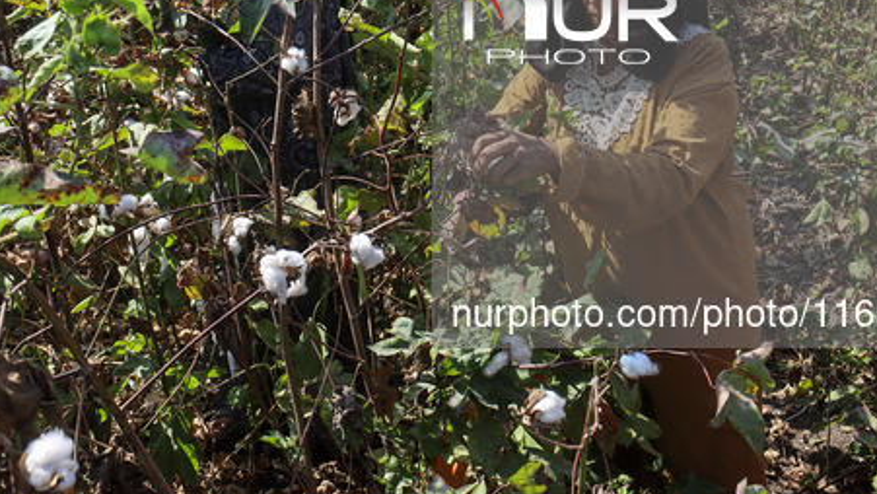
- distance camera to the tan long-sleeved shirt near 656,197: 2.1 metres
- the tan long-sleeved shirt near 656,197 size along longest axis: 0.6 metres
- the farmer near 642,158 depth (from camera): 2.1 metres
